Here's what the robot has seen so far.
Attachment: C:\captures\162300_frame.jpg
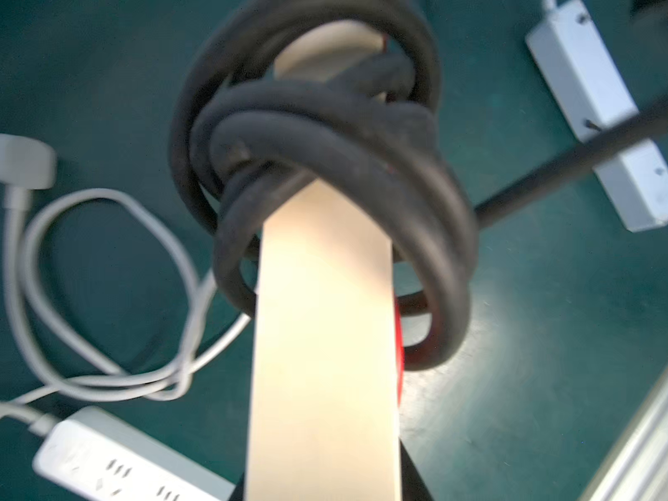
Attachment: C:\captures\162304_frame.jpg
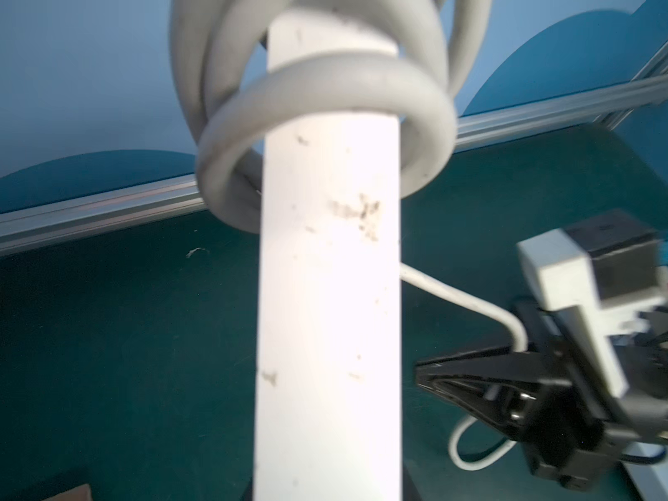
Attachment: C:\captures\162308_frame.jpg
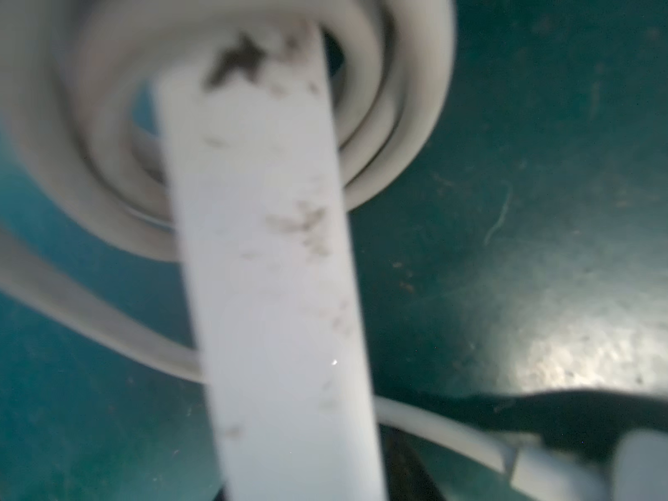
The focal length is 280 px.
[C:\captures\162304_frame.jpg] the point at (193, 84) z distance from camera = 65 millimetres
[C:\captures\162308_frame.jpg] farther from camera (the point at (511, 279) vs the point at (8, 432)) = the point at (8, 432)
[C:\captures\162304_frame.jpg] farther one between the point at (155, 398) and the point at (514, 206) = the point at (514, 206)
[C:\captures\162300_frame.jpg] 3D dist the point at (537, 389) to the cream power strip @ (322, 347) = 325 millimetres
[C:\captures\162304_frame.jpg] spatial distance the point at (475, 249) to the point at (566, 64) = 325 millimetres
